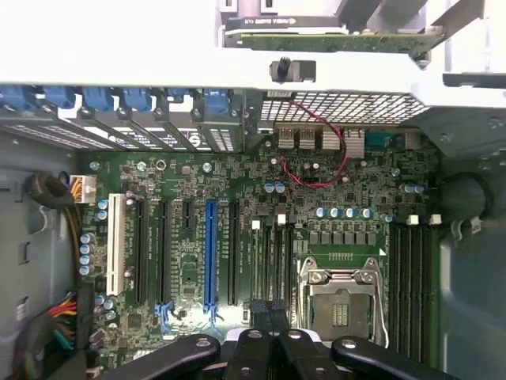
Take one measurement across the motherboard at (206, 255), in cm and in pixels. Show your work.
Real size ≈ 31.5 cm
Edge pixels: (81, 258), (434, 252)
Size in pixels = √((434 - 81)² + (258 - 252)²) = 353 px
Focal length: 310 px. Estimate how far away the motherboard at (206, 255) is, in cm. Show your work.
Distance = focal length · real size / size in pixels = 310 · 31.5 / 353 = 27.7 cm
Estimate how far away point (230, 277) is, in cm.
27.8
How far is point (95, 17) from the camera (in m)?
0.292
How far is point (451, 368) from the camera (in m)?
0.268
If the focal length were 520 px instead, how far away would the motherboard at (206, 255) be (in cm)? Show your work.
Distance = focal length · real size / size in pixels = 520 · 31.5 / 353 = 46.4 cm
